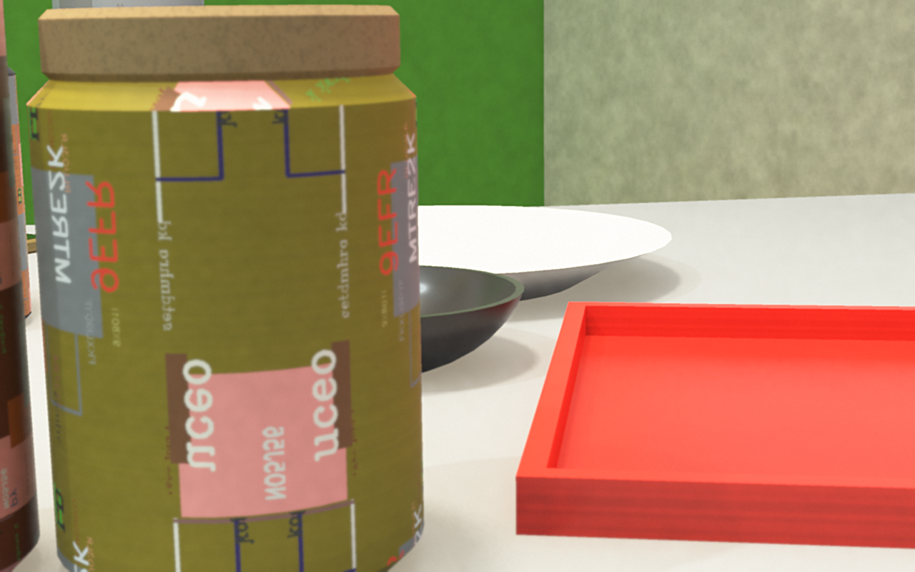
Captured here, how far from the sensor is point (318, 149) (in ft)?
0.934

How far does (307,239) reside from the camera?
28.6 cm

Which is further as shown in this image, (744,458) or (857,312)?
(857,312)

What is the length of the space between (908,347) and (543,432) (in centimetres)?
20.7

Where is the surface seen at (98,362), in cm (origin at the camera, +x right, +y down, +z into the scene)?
(-7.4, 1.6, 29.2)

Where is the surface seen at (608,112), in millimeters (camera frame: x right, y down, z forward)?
(395, -453, 3704)

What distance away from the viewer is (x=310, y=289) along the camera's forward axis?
28.8 centimetres

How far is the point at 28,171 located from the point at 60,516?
3011 millimetres

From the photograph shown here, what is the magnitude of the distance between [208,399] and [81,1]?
57.4cm

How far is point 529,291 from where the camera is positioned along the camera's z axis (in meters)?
0.631

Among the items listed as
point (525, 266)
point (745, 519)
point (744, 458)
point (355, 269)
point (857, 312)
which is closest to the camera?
point (355, 269)

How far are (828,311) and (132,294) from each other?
1.078ft

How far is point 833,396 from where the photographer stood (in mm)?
460

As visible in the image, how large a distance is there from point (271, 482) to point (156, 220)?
59 millimetres

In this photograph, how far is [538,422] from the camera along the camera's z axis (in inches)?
15.40

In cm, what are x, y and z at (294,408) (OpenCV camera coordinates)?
(-3.4, 2.5, 29.1)

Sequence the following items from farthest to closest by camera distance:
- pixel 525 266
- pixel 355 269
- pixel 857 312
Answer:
pixel 525 266 → pixel 857 312 → pixel 355 269

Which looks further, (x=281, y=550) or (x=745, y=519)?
(x=745, y=519)

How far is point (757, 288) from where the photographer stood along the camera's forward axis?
0.665 m

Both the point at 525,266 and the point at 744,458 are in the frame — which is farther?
the point at 525,266

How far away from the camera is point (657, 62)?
11.565 ft

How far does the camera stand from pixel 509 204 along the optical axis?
391.8 centimetres

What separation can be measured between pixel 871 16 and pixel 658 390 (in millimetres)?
2675
